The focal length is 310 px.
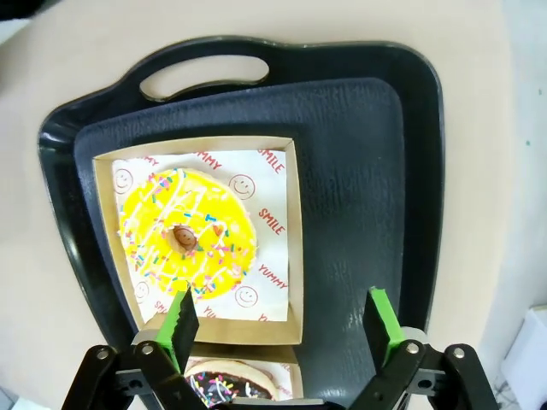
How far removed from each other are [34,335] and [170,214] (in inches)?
13.78

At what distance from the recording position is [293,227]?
0.645ft

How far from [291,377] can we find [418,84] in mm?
238

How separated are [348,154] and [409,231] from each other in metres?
0.071

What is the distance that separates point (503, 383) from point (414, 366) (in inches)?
86.50

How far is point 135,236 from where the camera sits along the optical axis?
0.197 meters

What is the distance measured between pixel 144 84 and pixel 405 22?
179mm

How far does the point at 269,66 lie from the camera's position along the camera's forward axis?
0.170 m

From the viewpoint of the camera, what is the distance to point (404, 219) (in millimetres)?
209

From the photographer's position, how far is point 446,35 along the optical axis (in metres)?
0.165

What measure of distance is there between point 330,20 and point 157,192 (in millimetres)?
157

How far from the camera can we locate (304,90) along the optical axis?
18.6cm

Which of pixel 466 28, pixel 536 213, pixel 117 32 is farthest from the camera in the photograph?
pixel 536 213

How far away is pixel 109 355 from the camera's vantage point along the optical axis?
0.277ft

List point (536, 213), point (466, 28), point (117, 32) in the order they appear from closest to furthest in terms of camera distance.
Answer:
point (466, 28) → point (117, 32) → point (536, 213)

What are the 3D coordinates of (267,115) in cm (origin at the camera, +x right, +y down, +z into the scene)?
(-0.4, -6.3, 19.3)

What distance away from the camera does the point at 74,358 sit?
321mm

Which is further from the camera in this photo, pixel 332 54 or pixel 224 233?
pixel 224 233

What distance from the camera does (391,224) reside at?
0.210m

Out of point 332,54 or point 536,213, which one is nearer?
point 332,54

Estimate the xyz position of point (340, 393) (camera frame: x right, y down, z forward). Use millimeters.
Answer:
(68, 186, 279)

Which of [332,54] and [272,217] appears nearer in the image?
[332,54]

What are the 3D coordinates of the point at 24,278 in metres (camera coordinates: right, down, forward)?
(-0.300, 0.078, 0.281)
